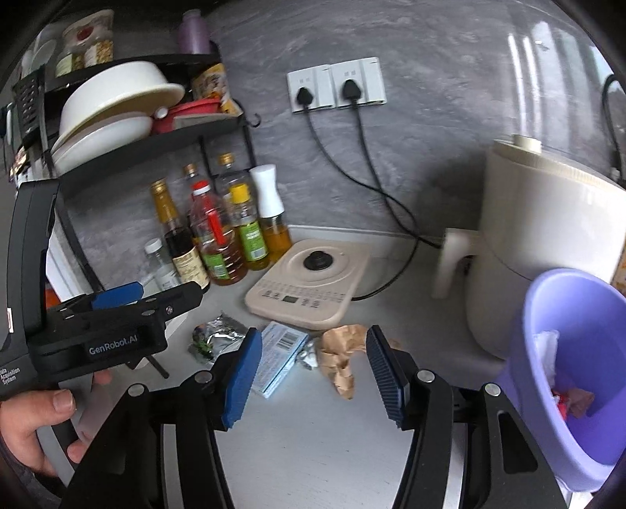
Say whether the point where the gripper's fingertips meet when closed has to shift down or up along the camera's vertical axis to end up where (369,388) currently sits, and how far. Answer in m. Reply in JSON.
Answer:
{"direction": "down", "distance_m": 0.108}

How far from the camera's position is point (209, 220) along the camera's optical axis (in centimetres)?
41.3

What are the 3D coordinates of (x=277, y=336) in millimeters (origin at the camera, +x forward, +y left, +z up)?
(324, 50, -95)

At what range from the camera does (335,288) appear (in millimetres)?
385

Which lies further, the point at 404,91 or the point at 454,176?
the point at 454,176

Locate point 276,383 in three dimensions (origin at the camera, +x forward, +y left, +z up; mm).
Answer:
(272, 45, -142)

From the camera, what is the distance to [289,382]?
28.3 cm

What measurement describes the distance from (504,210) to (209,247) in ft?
1.570

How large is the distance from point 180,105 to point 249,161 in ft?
0.731

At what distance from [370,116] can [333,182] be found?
0.155 meters

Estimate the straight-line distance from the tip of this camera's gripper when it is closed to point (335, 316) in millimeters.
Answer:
210

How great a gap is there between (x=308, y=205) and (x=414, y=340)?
0.350 m

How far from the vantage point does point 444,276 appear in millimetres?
305

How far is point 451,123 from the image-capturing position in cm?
29.3

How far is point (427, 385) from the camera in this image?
6.6cm

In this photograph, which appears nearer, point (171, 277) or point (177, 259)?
point (177, 259)

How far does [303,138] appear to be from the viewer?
424mm

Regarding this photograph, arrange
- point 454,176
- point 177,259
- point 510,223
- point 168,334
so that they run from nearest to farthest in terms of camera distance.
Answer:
point 510,223
point 454,176
point 168,334
point 177,259

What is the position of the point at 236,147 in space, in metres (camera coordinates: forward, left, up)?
(0.489, 0.177, 0.280)

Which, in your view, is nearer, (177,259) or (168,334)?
(168,334)

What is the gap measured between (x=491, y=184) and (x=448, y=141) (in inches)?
5.75

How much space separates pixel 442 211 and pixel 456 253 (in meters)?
0.146

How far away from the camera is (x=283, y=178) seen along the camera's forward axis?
0.498 metres

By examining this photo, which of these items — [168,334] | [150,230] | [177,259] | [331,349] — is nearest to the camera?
[331,349]

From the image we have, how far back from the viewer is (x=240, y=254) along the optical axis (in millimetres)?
488

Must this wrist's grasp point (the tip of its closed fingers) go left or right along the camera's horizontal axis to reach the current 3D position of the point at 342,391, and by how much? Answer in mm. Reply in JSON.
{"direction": "right", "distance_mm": 33}

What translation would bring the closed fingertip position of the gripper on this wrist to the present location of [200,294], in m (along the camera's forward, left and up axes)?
(0.031, 0.083, 0.018)
